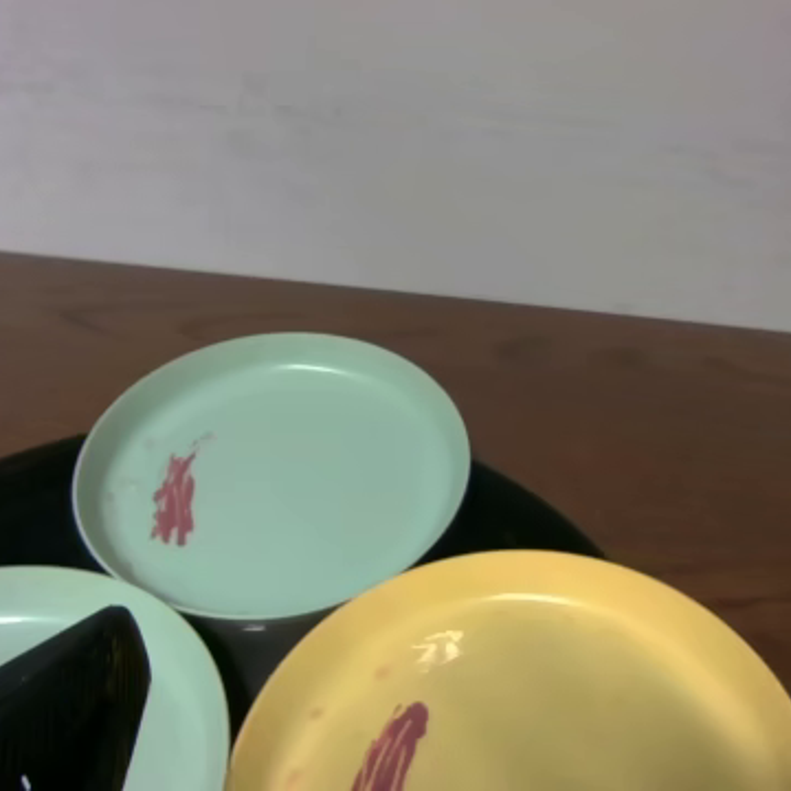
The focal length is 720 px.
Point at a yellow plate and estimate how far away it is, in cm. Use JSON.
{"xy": [521, 669], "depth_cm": 27.4}
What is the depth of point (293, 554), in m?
0.322
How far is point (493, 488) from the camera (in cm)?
36.4
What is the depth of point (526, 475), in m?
0.408
